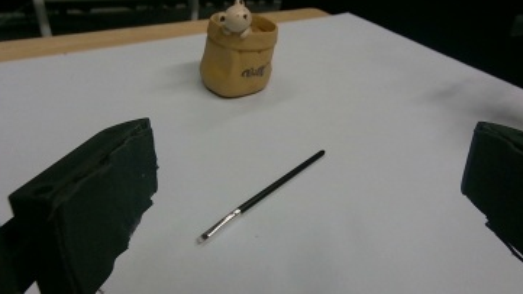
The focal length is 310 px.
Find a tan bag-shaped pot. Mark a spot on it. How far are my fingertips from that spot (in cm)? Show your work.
Where the fingertips would meet: pixel (308, 138), depth ≈ 11.2 cm
Tan bag-shaped pot: pixel (235, 63), depth ≈ 33.1 cm
Forward = object depth - fingertip depth = 33.1 - 11.2 = 21.9 cm
Right of the fingertips ≈ -5.6 cm
Down from the fingertips ≈ -6.6 cm
Distance = √(forward² + right² + down²) = √(21.9² + (-5.6)² + (-6.6)²) = 23.5 cm
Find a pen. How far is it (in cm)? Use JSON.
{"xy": [287, 177], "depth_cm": 27.1}
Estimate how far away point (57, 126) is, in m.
0.269
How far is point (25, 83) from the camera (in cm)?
30.9
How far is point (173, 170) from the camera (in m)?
0.256
